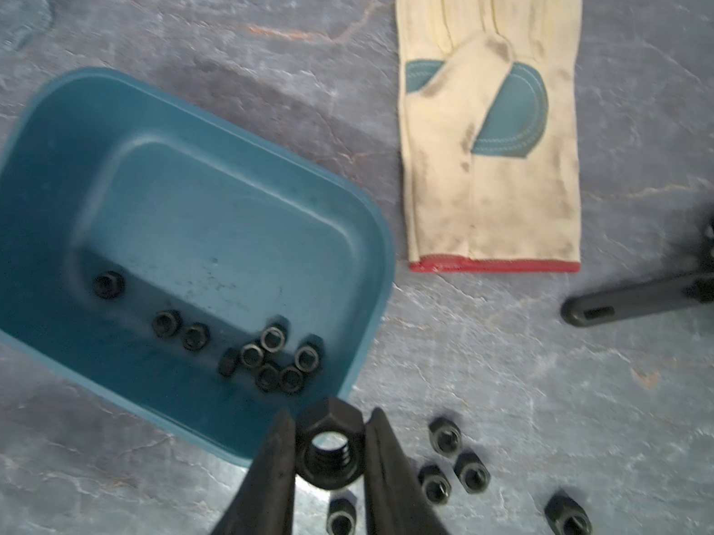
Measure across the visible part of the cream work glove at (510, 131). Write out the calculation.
Physical span ≈ 12.9 cm
Edges: (400, 131), (576, 131)
Apparent span = 576 − 400 = 176 px
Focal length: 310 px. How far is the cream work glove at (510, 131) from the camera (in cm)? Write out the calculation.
Depth = focal length × physical span ÷ apparent span = 310 × 12.9 ÷ 176 = 22.7 cm
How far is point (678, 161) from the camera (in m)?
0.235
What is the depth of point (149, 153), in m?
0.242
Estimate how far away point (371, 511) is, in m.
0.064
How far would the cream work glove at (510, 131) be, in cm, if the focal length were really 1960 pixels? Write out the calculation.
Depth = focal length × physical span ÷ apparent span = 1960 × 12.9 ÷ 176 = 143.7 cm
